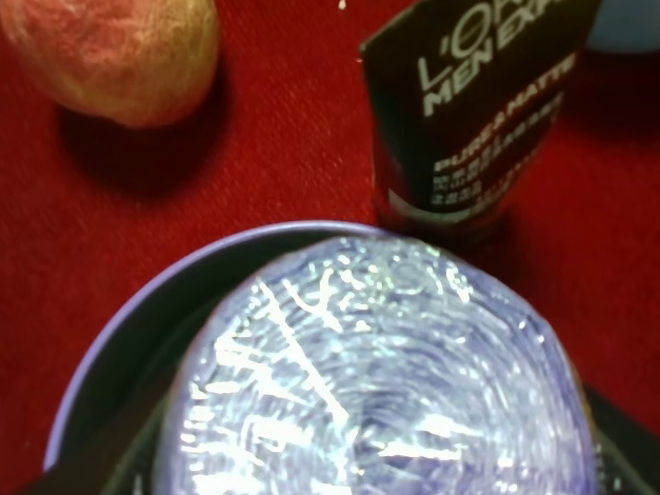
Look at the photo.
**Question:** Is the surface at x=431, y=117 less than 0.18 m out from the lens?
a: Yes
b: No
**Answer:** a

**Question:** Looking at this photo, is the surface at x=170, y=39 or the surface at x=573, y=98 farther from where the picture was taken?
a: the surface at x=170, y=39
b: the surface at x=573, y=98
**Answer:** b

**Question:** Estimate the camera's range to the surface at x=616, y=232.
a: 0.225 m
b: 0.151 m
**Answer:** a

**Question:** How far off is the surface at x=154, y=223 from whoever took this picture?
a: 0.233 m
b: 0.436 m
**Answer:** a

